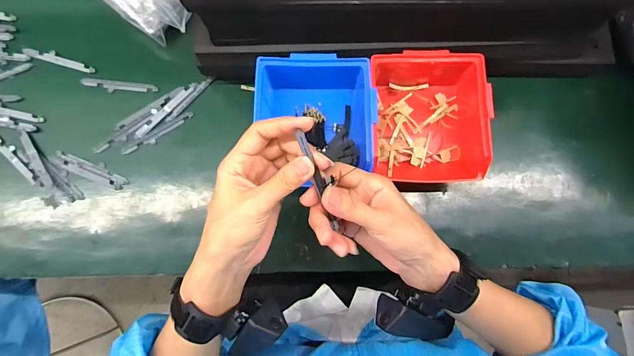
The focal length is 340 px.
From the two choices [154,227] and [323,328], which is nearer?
[154,227]

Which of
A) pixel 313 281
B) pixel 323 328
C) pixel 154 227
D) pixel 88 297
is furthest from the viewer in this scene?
pixel 88 297

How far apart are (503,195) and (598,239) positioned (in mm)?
127

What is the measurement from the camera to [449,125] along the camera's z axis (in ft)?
1.326

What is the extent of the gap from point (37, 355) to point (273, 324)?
1.962ft

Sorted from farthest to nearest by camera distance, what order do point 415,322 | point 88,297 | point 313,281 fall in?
point 88,297 → point 313,281 → point 415,322

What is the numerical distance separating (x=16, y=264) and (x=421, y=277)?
0.441 meters

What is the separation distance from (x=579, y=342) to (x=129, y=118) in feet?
1.697

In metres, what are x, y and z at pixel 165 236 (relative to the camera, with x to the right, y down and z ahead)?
(-0.173, 0.067, 0.383)

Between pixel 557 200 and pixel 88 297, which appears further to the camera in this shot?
pixel 88 297

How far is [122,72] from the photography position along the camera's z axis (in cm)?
42.7

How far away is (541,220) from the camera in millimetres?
394

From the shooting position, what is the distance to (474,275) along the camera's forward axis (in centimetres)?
28.9

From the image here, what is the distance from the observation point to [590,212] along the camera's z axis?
1.322 feet

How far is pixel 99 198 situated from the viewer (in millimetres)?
390

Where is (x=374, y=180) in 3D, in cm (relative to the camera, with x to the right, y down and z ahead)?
(4.9, 0.2, 28.8)

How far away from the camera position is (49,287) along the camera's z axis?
0.977 m

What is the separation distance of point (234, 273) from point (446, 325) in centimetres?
21.5

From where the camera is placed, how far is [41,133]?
0.404 m

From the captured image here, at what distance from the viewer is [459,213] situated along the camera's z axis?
39.4cm

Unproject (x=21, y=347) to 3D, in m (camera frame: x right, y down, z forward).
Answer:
(-0.508, 0.293, 0.576)

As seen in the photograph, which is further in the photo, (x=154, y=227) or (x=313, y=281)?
(x=313, y=281)

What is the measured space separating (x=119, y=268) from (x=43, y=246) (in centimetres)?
9.1
